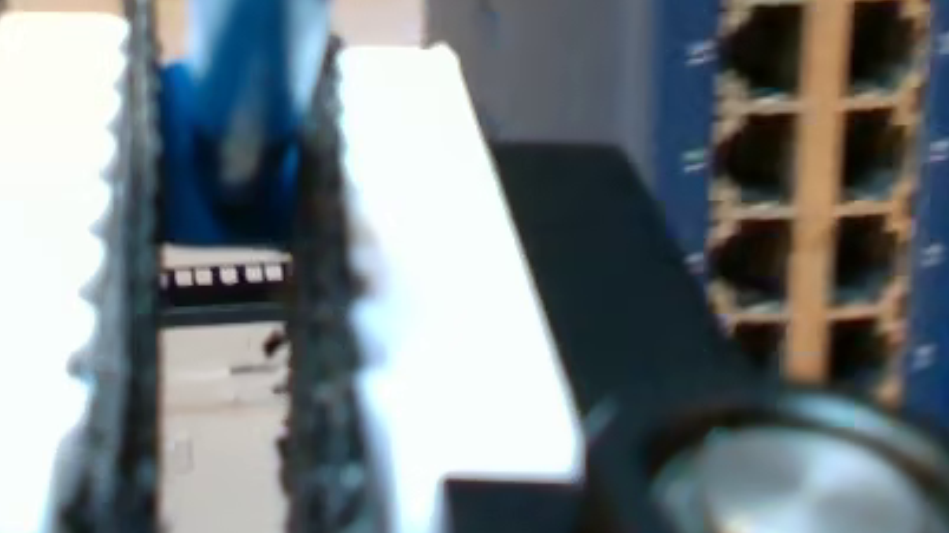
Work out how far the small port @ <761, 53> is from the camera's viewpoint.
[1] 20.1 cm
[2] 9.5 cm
1
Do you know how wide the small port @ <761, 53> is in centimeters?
1.0 cm.
